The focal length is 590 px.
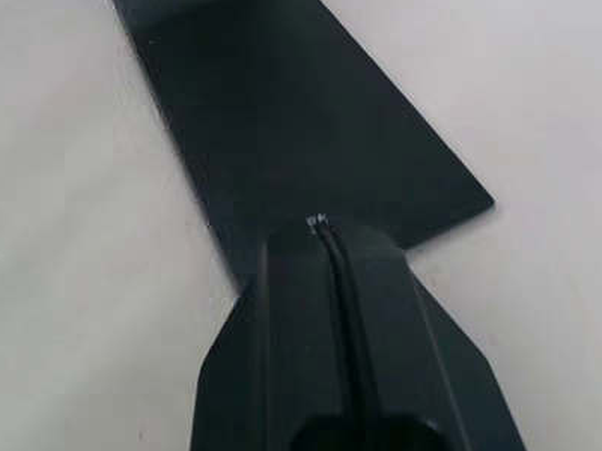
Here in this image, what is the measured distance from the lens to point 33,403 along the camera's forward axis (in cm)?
11.1

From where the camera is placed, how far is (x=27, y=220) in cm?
13.2

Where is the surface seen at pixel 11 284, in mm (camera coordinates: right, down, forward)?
(-62, 13, 124)

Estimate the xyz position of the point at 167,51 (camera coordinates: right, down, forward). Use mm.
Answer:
(-32, -42, 140)

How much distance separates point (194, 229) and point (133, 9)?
0.205 feet

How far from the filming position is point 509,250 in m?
0.118

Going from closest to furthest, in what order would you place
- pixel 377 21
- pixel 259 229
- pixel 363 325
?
pixel 363 325
pixel 259 229
pixel 377 21

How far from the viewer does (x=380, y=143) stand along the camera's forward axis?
0.405 ft

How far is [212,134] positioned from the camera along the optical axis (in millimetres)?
127

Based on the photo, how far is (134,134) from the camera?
0.141 m

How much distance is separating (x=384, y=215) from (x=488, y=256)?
2.2cm

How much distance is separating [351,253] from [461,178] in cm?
5.6

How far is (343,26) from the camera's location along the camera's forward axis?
15.0 centimetres

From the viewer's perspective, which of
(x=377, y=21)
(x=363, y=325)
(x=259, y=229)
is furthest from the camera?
(x=377, y=21)

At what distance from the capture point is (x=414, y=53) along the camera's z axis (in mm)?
145

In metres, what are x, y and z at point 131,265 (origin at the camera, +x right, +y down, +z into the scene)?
(-0.036, 0.008, 0.124)

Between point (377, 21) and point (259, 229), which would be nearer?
point (259, 229)

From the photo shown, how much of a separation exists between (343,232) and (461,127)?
0.204 feet

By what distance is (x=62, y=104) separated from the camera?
0.492 feet

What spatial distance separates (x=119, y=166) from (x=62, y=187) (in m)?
0.015

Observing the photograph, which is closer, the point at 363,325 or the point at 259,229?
the point at 363,325

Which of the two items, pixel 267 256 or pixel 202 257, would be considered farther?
pixel 202 257

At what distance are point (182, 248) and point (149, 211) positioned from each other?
0.043 ft
